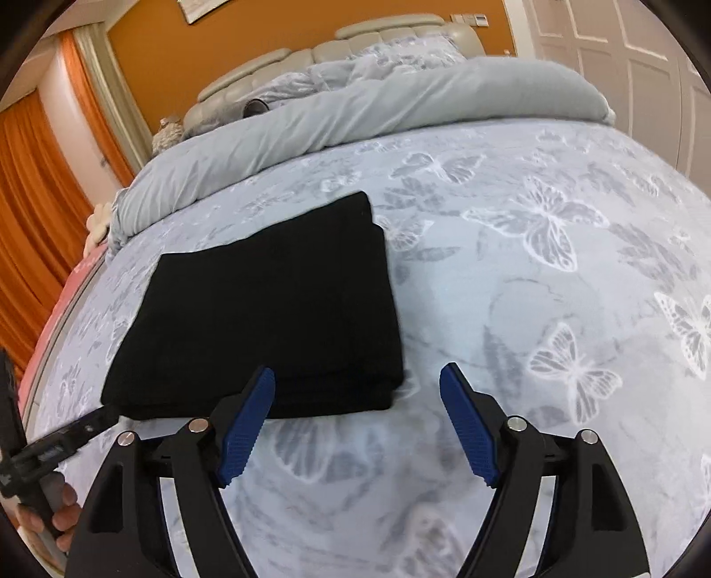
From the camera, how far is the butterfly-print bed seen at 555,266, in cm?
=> 18.8
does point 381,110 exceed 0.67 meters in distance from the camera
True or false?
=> False
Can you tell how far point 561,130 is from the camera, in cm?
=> 38.3
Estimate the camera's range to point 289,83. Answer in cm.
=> 84.9
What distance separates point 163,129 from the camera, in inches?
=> 53.6
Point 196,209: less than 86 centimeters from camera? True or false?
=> True
